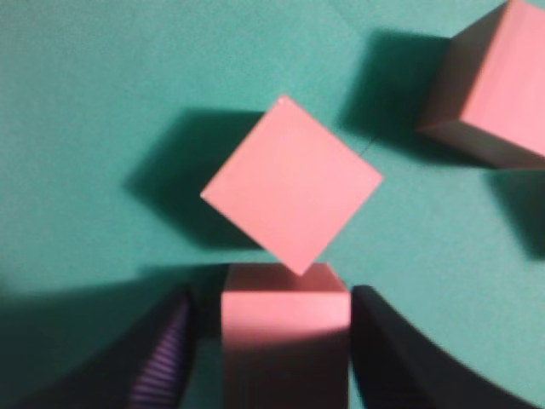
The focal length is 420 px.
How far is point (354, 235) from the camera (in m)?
0.129
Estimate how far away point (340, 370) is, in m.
0.099
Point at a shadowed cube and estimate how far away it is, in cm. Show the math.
Location: (292, 183)
Edge pixels: (241, 144), (341, 227)
Apparent span = sqrt((341 - 241)^2 + (227 - 144)^2) = 130 px
Actual span ≈ 3.1 cm
Depth = focal length * actual span / apparent span = 420 * 3.1 / 130 = 10.0 cm
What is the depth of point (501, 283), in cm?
13.1
